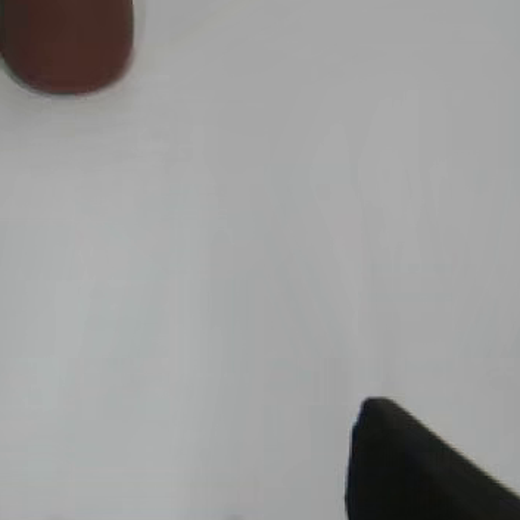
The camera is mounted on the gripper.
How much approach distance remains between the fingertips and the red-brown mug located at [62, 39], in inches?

11.9 inches

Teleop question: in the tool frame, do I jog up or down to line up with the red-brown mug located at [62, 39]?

up

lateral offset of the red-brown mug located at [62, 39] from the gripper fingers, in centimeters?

4.8 centimeters to the left

